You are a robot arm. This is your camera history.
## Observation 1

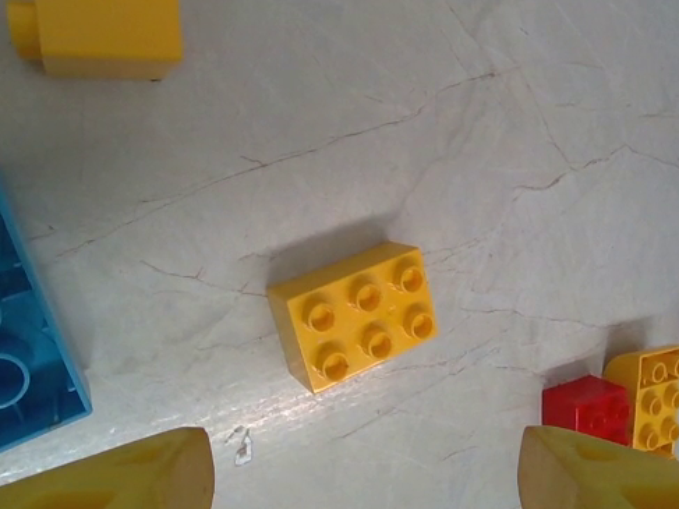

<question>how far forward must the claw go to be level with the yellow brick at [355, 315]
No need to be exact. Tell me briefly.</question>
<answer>75 mm ahead.</answer>
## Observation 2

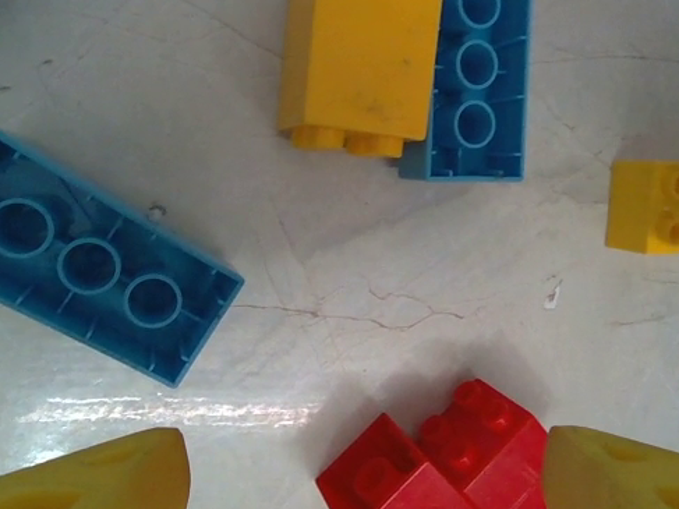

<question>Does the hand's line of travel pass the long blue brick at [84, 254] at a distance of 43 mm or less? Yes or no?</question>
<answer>No.</answer>
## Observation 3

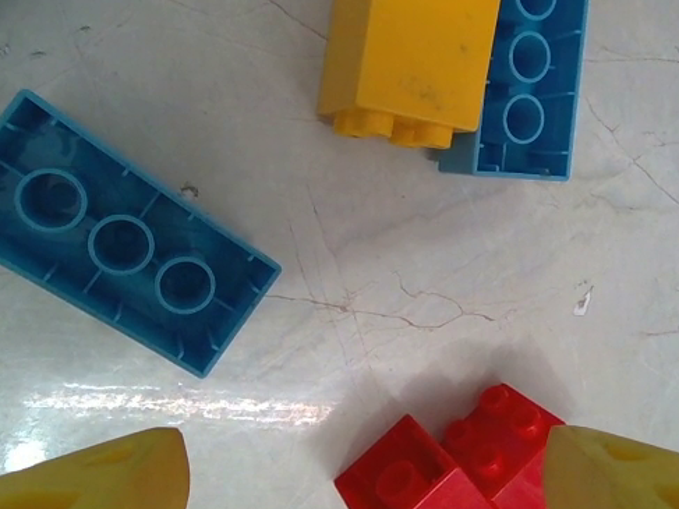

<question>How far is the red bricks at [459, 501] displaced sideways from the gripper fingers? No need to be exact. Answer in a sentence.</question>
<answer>It comes to 26 mm to the right.</answer>
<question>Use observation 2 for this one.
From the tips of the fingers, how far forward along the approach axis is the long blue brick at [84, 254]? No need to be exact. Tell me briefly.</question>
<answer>Around 49 mm to go.</answer>
